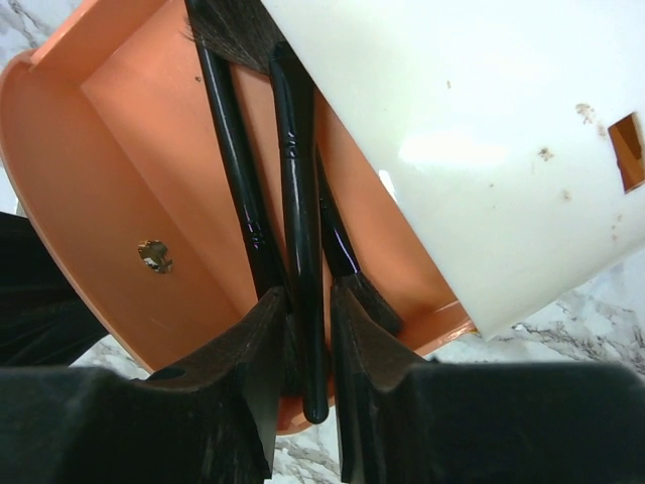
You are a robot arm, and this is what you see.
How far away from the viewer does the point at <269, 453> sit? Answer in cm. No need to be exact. Approximately 11 cm
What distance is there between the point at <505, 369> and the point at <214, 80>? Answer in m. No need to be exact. Approximately 0.16 m
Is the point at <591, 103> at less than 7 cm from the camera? No
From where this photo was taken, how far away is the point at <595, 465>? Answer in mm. Approximately 29 mm
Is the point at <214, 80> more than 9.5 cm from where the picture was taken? Yes
